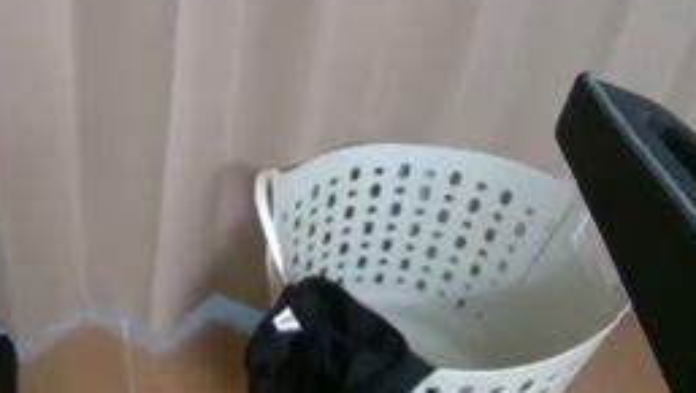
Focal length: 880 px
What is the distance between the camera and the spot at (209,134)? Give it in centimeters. roughly 109.5cm
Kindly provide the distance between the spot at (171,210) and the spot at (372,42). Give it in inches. roughly 13.3in
